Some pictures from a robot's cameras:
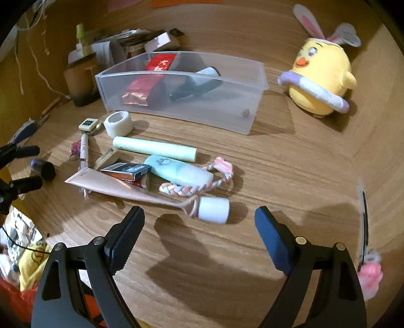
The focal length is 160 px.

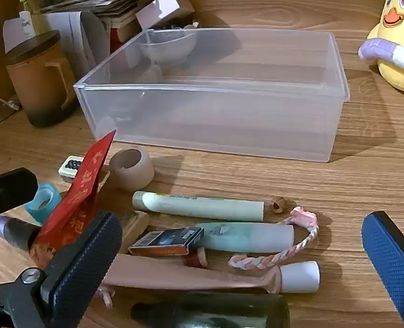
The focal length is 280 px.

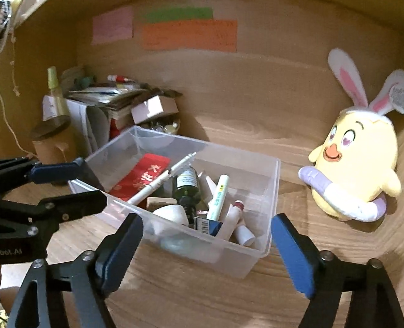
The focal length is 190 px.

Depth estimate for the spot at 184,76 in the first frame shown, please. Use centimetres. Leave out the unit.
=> 15.9
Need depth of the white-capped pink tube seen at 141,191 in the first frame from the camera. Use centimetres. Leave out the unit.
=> 11.9
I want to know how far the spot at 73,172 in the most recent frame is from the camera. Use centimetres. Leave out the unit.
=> 16.8
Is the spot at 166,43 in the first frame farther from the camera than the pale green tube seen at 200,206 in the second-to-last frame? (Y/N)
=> Y
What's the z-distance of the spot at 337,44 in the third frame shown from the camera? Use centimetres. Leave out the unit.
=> 22.3
